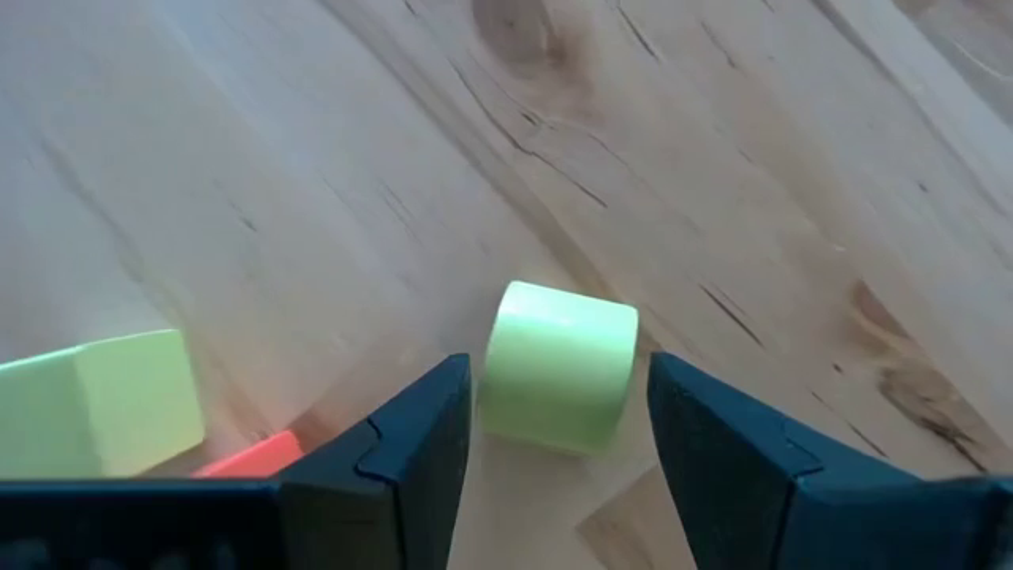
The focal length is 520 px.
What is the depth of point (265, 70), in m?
0.129
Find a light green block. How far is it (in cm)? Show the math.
Position in the image: (554, 336)
Opposite edges: (541, 445), (575, 292)
Size in pixels = √((575 − 541)² + (445 − 292)²) = 157 px
Real size ≈ 3.4 cm
Depth = focal length × real size ÷ size in pixels = 520 × 3.4 ÷ 157 = 11.3 cm
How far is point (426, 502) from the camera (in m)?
0.070
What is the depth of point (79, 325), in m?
0.135
